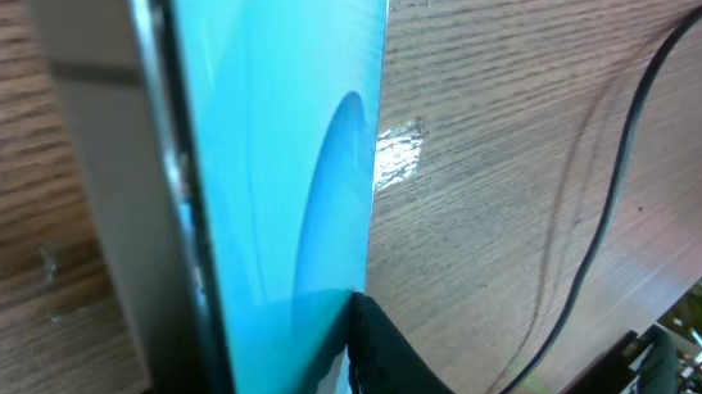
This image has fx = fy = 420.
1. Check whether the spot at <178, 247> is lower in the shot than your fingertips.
no
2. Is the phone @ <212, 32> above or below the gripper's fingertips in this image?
above
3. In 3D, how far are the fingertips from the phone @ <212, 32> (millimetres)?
around 65 mm
